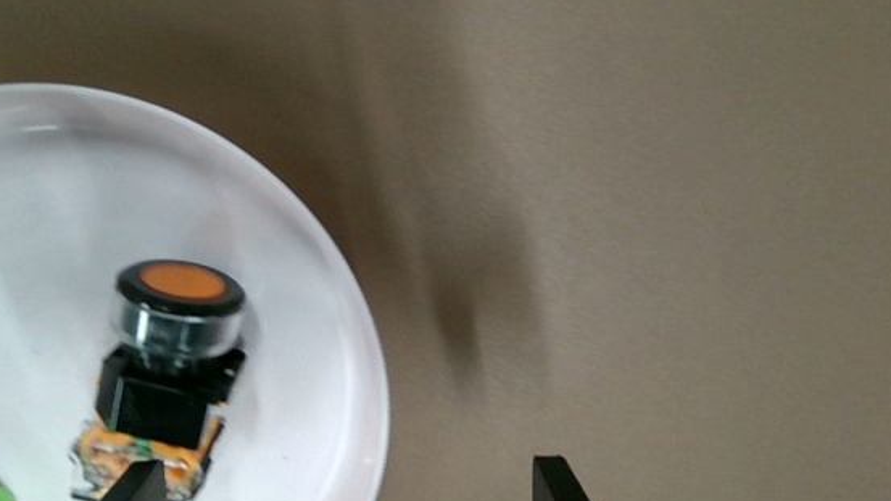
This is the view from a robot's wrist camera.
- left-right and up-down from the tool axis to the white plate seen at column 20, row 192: left by 9.8 centimeters / up by 7.2 centimeters
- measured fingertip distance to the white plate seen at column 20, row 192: 12.5 centimeters
